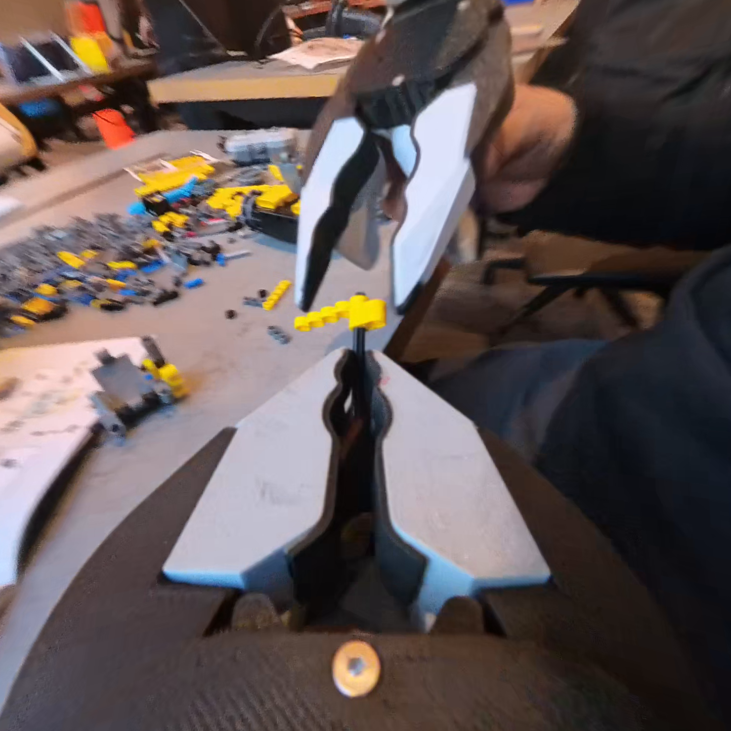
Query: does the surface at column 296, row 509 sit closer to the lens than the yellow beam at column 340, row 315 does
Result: yes
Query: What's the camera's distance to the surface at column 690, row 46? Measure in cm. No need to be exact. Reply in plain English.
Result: From where the picture was taken, the surface at column 690, row 46 is about 81 centimetres away.
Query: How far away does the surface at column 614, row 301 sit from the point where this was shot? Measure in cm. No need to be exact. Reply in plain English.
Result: From where the picture was taken, the surface at column 614, row 301 is about 116 centimetres away.
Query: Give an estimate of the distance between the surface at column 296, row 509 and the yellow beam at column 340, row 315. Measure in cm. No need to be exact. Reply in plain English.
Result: distance from the surface at column 296, row 509 to the yellow beam at column 340, row 315 is roughly 9 centimetres
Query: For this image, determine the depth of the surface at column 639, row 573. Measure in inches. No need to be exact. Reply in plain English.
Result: The surface at column 639, row 573 is at a depth of 6 inches.
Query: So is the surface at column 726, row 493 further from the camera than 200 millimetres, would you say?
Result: no
